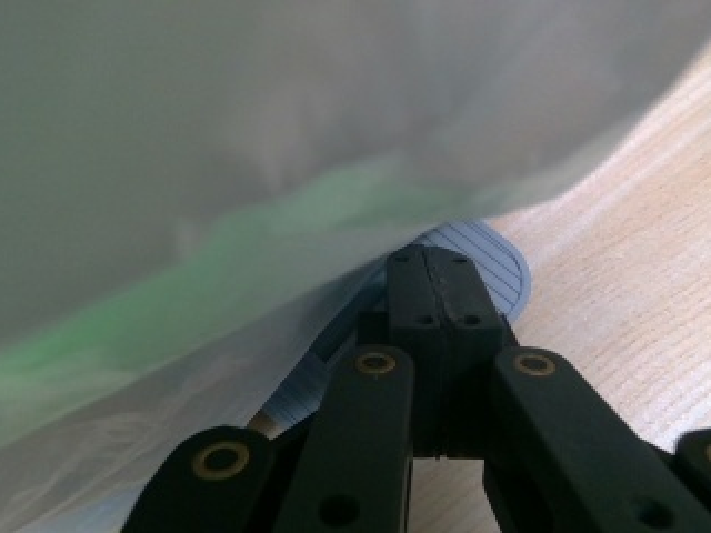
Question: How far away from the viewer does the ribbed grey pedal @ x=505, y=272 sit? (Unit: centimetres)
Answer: 11.5

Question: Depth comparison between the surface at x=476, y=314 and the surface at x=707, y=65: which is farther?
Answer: surface at x=707, y=65

